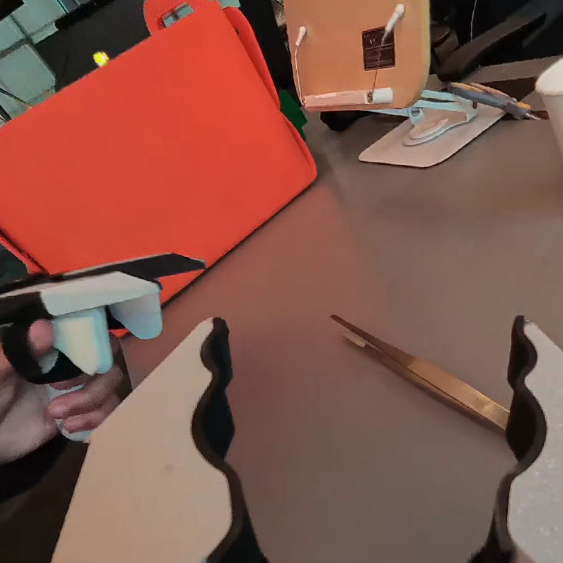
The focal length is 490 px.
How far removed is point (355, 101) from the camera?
2.111ft

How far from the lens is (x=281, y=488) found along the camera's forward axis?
337 mm

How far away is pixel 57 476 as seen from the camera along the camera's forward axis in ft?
0.282

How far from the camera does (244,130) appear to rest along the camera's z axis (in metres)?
0.787

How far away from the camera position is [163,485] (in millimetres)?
80

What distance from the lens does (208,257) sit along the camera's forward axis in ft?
2.590

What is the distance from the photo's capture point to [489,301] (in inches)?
14.74
